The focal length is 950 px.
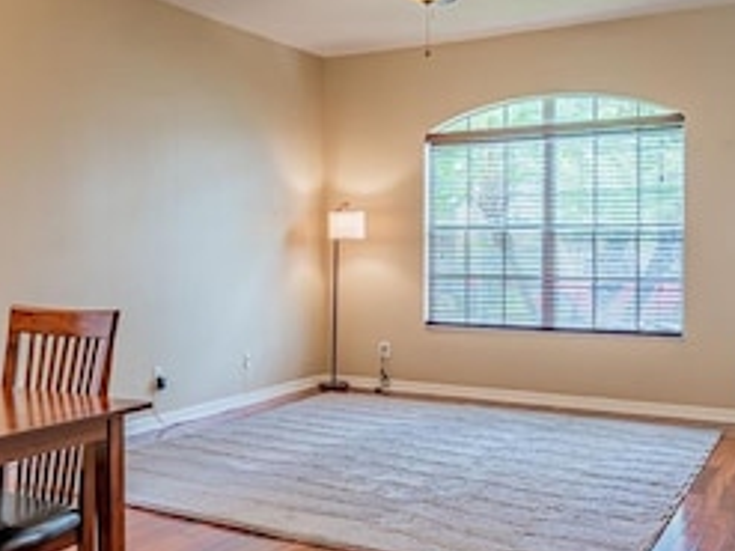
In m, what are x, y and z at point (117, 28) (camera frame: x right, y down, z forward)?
(-1.52, -1.51, 5.61)

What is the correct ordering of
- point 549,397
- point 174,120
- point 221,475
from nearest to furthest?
1. point 221,475
2. point 174,120
3. point 549,397

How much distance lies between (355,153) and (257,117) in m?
1.20

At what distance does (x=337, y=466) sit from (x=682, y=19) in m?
4.04

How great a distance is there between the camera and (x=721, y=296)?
712cm

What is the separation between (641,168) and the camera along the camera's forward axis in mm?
7320

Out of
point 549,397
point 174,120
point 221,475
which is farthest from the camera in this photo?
point 549,397

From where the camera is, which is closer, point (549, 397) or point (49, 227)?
point (49, 227)

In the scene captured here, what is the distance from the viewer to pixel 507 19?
6.99 meters

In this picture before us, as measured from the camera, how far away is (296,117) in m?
7.73

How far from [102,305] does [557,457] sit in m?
2.70

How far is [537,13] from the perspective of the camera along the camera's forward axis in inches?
270

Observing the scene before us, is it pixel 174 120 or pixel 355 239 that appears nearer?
pixel 174 120

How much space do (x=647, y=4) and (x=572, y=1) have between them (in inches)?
22.3

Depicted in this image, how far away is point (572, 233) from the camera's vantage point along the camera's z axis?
7534 millimetres

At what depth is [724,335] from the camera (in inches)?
281

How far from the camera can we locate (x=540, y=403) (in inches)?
296

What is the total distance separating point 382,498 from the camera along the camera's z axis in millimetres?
4570

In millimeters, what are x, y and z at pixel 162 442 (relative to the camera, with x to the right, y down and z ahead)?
(-1221, 991, 5568)

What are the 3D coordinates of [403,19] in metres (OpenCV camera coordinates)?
(0.22, -1.80, 6.88)

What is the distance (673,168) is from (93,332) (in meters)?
5.38

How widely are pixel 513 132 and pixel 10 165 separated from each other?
4.10 meters

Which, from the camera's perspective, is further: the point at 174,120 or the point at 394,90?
the point at 394,90
